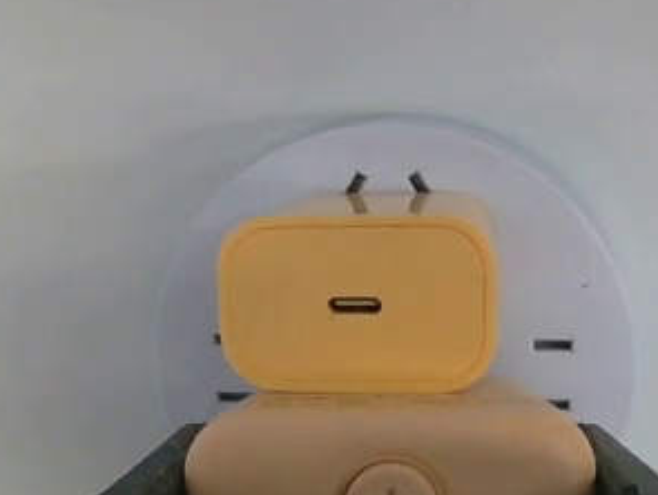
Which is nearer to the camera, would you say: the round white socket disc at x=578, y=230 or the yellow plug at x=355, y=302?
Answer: yellow plug
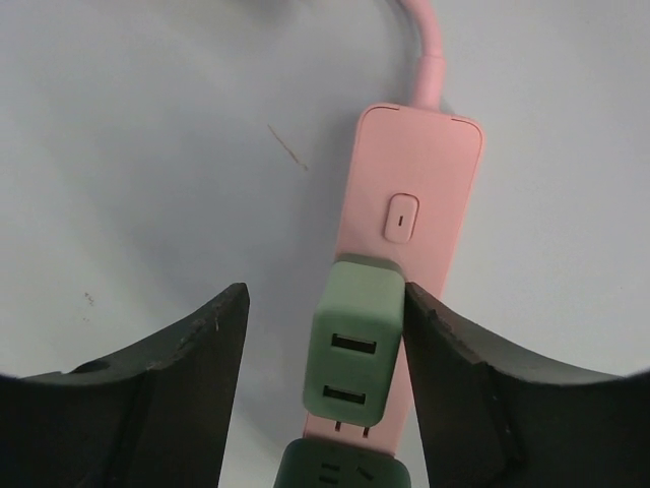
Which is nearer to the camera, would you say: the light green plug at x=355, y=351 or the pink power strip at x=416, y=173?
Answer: light green plug
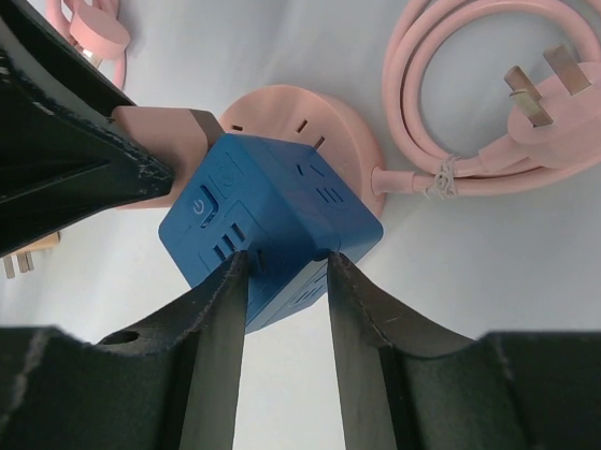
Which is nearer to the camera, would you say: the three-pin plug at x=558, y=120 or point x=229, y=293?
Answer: point x=229, y=293
